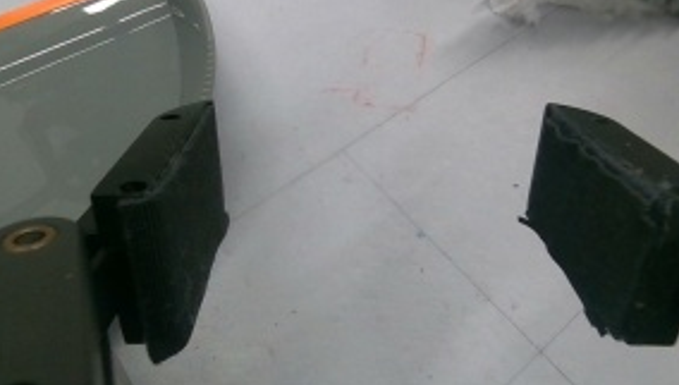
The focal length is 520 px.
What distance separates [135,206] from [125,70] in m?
0.15

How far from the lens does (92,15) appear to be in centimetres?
21.8

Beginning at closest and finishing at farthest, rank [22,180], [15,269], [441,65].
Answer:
[15,269] < [22,180] < [441,65]

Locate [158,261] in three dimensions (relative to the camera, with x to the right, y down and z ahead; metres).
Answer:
(-0.027, 0.010, 0.078)

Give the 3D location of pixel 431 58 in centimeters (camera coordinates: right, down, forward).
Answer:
(3.8, -5.5, 21.1)

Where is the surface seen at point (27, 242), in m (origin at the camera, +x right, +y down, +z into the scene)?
(-0.046, 0.007, 0.076)

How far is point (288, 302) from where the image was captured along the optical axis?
6.22 inches

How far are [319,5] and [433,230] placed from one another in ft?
0.38

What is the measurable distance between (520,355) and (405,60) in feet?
0.40

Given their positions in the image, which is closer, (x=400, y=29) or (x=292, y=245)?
(x=292, y=245)

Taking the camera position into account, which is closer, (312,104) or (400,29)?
(312,104)

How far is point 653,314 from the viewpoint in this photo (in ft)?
0.27

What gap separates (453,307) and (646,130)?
0.10 m

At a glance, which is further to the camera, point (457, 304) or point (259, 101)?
point (259, 101)

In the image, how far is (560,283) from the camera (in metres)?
0.16

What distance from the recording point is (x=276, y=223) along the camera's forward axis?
172 millimetres

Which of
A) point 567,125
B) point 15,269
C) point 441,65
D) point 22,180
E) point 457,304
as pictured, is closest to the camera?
point 15,269

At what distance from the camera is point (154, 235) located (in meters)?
0.08

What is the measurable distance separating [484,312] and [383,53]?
11.2 cm

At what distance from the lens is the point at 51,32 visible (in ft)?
0.70

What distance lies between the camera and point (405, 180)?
7.12 inches

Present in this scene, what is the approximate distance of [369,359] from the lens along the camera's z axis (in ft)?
0.49

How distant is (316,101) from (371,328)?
3.53 inches
